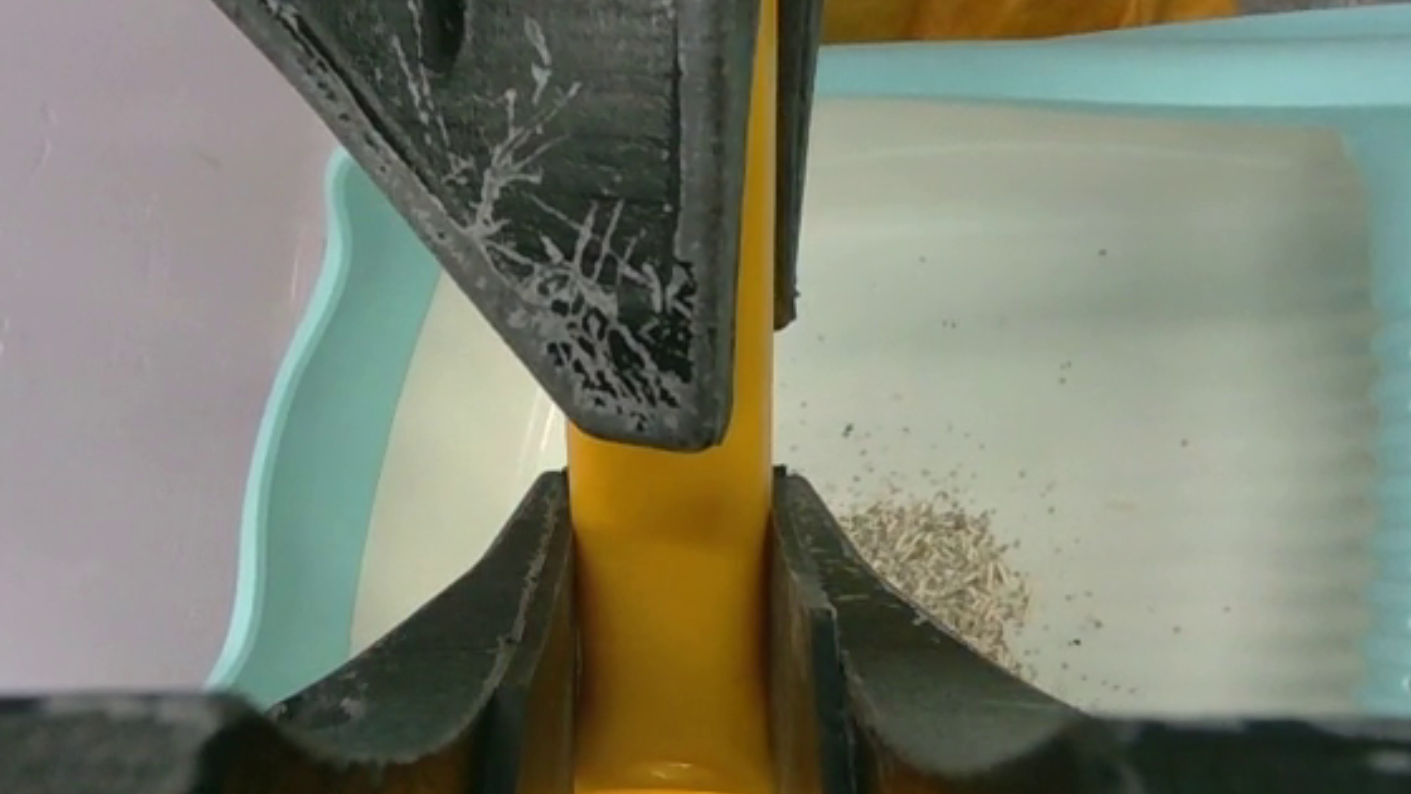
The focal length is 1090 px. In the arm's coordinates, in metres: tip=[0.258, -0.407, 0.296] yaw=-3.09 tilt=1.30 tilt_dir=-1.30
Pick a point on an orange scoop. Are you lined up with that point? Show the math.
Orange scoop: at (674, 623)
Where the gripper would land if lowered straight down: (1203, 639)
Offset right in the image ≈ 0.015 m (measured parallel to the ground, though from here the point appears left of the landing spot)
Offset up in the image ≈ -0.019 m
Image right, in the arm's axes = (cos(yaw), sin(yaw)) = (cos(-3.09), sin(-3.09)) = (-0.999, -0.052)
Image up, in the arm's axes = (-sin(yaw), cos(yaw)) = (0.052, -0.999)
Move = offset right * image right + offset up * image up = 0.015 * (-0.999, -0.052) + (-0.019) * (0.052, -0.999) = (-0.016, 0.018) m
Target = tip + move = (0.258, -0.407) + (-0.016, 0.018) = (0.242, -0.389) m
Length of the move = sqrt((-0.016)^2 + 0.018^2) = 0.024 m
Lined up (within 0.02 m)? 0.024 >= 0.02, so no
